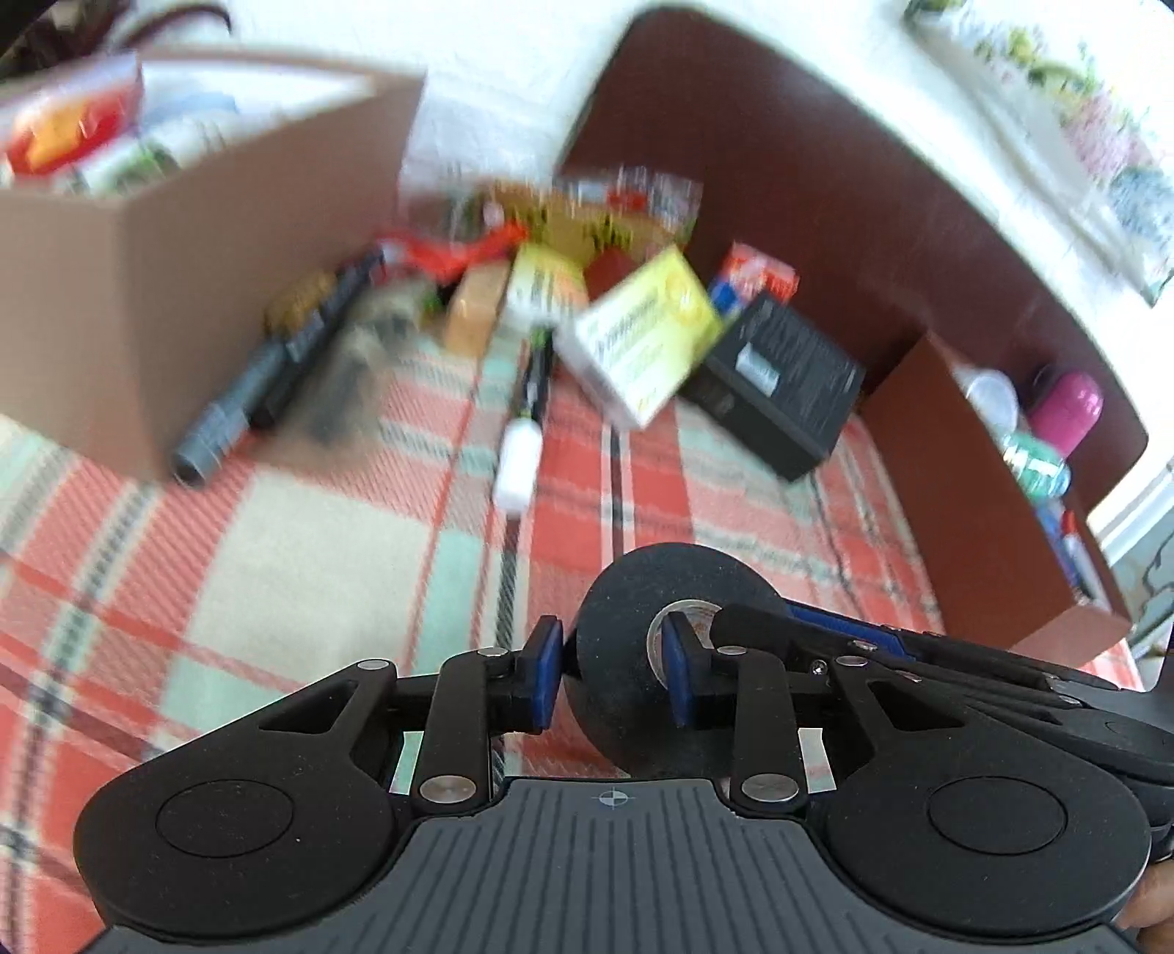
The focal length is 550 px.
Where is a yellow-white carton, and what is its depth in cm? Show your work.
Pixel: (646, 331)
Edges: (609, 290), (680, 385)
Size in pixels = √((680 − 609)² + (385 − 290)²) = 119 px
Real size ≈ 6.9 cm
Depth = focal length × real size / size in pixels = 550 × 6.9 / 119 = 31.9 cm
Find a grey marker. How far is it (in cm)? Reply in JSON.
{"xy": [249, 397], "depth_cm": 18.8}
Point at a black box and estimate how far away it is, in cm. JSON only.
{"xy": [778, 382], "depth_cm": 32.6}
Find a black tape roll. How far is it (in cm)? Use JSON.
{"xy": [624, 602], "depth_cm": 15.2}
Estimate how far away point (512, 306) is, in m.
0.305
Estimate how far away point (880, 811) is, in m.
0.052
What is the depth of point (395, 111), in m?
0.235
